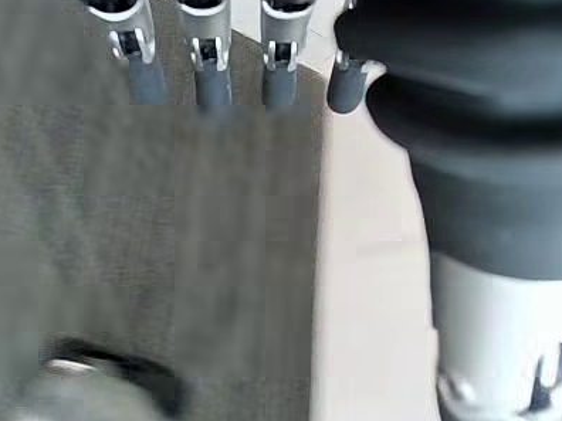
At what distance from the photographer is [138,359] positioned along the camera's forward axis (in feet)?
2.060

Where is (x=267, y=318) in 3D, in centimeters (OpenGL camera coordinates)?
(-2.4, -18.2, -74.7)

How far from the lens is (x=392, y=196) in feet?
2.384

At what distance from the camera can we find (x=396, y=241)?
69.4 centimetres

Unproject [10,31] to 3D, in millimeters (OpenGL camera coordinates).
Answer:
(-399, 264, -635)

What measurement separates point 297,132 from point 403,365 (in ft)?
1.536

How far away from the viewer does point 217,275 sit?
2.356 feet

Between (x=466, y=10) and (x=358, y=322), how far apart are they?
28.16 inches

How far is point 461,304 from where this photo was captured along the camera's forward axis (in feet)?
0.203

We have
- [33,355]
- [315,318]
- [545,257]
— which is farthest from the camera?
[315,318]

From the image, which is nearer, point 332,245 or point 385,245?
point 385,245

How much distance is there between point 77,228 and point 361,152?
0.507 meters

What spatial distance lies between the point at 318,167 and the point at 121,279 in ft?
1.417

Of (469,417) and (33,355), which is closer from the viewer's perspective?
(469,417)

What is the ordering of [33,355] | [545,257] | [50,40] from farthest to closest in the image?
[50,40]
[33,355]
[545,257]

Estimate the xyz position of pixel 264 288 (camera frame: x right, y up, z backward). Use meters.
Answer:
(-0.029, -0.134, -0.756)

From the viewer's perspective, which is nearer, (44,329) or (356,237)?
(44,329)

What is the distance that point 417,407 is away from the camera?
0.586m

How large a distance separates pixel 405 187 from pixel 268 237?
0.249 m

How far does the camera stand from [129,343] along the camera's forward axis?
2.056 feet

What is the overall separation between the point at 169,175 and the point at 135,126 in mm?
94

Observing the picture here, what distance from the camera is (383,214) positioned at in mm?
733

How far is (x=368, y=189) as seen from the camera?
0.786 metres
